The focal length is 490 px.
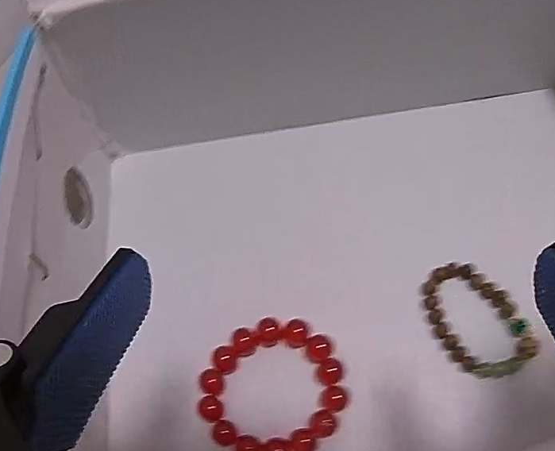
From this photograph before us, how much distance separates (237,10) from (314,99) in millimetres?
82

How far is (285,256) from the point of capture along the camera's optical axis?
0.273 m

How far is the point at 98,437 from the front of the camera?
0.225m

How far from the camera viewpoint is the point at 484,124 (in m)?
0.297

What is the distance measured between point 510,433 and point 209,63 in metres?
0.254

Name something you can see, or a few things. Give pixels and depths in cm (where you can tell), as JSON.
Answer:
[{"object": "red bracelet", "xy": [274, 391]}, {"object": "white box", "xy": [345, 14], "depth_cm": 23.8}]

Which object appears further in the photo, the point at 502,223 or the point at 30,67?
the point at 502,223

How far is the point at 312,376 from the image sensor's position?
0.238 m

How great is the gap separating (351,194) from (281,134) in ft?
0.206

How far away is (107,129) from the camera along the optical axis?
0.294 m

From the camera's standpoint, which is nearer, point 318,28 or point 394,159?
point 318,28

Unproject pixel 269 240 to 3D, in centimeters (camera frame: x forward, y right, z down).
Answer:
(27.8, -0.5, 0.9)

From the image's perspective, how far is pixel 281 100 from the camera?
0.950 feet

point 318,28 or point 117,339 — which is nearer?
point 117,339

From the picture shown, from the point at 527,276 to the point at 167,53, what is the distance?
23.3 cm

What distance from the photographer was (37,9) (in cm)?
21.4

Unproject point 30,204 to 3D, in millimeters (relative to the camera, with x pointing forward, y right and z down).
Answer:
(203, -112, -4)

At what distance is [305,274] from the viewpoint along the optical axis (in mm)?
267
